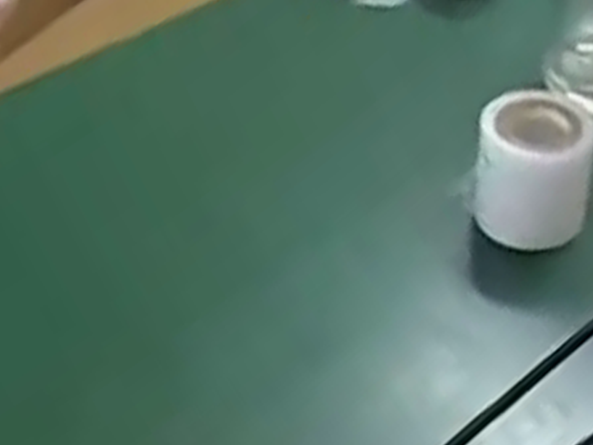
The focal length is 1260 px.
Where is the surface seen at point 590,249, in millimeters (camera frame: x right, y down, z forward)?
(132, 12, 552)

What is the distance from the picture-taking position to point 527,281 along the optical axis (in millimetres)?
558

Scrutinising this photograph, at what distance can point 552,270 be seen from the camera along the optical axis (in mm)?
555

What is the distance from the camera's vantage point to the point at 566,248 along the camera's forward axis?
1.809ft

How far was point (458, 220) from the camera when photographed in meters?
0.57

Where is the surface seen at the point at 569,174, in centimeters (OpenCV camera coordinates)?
(11.8, -2.1, 53.7)

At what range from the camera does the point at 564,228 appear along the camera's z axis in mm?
546

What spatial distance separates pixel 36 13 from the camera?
174.7 cm

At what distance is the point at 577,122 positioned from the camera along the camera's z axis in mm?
543

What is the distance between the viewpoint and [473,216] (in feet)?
1.85

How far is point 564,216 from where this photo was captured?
0.54 m

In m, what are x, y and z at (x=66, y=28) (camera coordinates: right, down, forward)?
(-0.295, -0.252, 1.717)
